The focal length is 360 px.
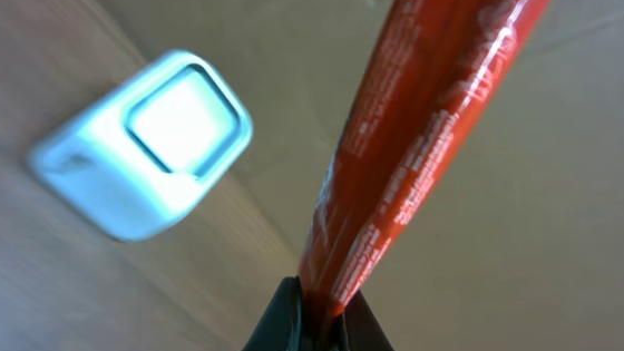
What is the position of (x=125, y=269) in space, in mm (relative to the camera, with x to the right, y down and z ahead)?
(-137, 69, 271)

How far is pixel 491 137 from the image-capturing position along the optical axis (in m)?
0.347

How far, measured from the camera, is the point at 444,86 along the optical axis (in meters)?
0.067

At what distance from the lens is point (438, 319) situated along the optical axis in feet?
1.676

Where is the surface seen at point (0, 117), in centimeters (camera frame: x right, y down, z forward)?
(-20.1, -3.8, 23.9)

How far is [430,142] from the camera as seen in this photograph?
0.070 metres

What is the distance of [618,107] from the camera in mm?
302

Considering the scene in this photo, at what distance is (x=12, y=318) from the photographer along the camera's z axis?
0.211 m

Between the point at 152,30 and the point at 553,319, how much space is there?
591 mm

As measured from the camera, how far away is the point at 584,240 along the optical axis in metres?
0.385

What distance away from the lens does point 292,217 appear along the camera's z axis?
0.466 meters

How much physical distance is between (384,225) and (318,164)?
1.101 feet

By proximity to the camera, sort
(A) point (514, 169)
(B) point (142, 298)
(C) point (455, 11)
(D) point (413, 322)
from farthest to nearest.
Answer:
(D) point (413, 322) > (A) point (514, 169) > (B) point (142, 298) > (C) point (455, 11)

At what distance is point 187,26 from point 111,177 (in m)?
0.182

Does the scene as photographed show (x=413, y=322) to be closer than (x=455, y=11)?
No

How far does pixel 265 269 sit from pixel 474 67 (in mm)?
360

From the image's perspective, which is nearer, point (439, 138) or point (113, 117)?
point (439, 138)

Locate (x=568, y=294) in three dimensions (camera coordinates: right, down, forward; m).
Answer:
(0.316, 0.147, 0.433)

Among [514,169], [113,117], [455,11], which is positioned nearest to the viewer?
[455,11]

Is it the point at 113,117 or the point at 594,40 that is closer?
the point at 113,117

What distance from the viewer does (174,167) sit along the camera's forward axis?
0.857ft

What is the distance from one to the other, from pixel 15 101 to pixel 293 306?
0.272 m

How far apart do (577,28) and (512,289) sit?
1.039 feet
